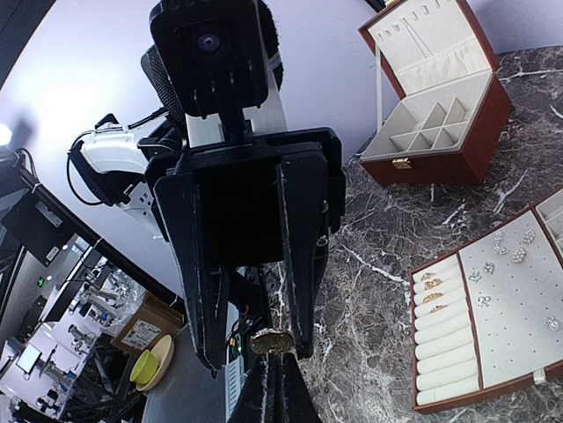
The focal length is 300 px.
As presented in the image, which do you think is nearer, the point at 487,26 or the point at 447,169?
the point at 447,169

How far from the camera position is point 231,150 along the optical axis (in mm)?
141

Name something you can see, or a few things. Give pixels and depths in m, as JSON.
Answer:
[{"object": "tray", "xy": [506, 353], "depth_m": 0.160}]

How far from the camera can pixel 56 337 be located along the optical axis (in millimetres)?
2963

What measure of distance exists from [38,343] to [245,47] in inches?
153.65

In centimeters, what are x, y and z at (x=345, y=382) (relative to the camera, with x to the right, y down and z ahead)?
(8.1, 19.0, 29.6)

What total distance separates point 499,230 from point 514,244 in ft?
0.087

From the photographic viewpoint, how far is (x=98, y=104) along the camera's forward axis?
663mm

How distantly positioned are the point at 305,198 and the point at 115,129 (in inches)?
13.09

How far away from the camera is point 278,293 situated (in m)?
0.561

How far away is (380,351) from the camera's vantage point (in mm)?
291

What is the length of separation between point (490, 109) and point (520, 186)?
5.04 inches

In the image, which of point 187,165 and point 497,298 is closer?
point 187,165

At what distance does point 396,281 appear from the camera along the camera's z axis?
0.345 meters

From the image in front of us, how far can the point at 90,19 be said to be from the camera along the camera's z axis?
58.7cm

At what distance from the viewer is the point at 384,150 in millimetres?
524

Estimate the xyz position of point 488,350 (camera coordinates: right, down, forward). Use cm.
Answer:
(16.6, 10.6, 17.5)

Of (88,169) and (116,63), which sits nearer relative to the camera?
(88,169)
